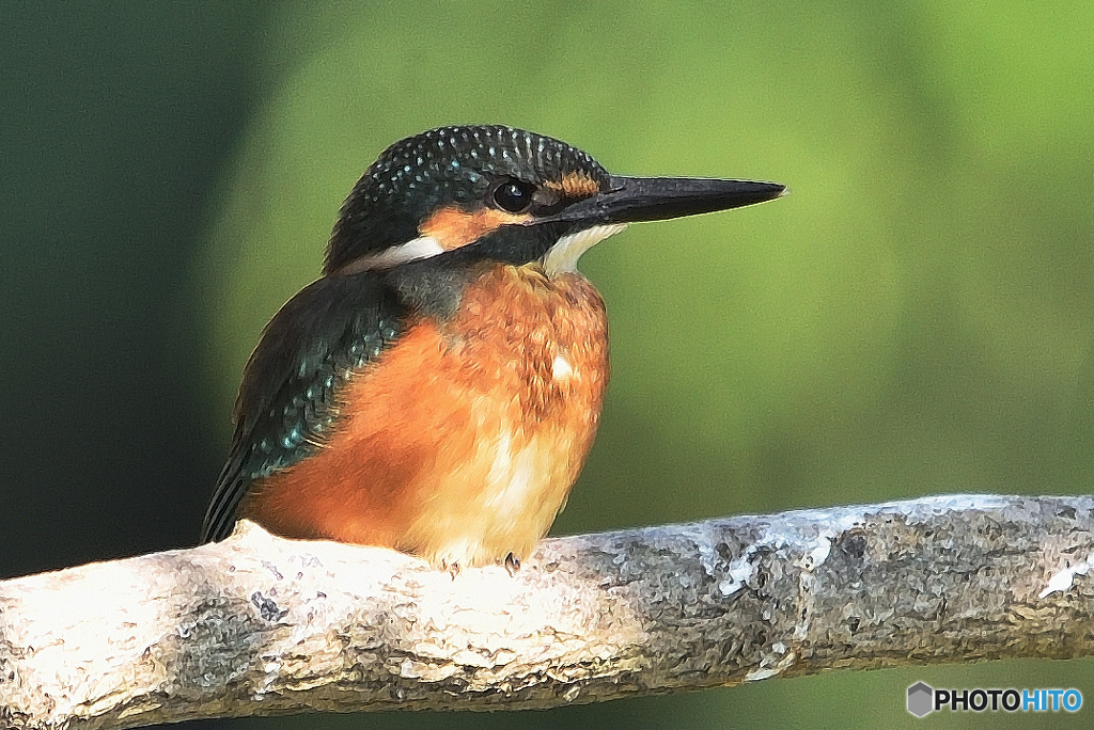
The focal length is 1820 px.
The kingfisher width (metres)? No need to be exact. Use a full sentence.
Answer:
In reality, the kingfisher is 0.05 metres wide.
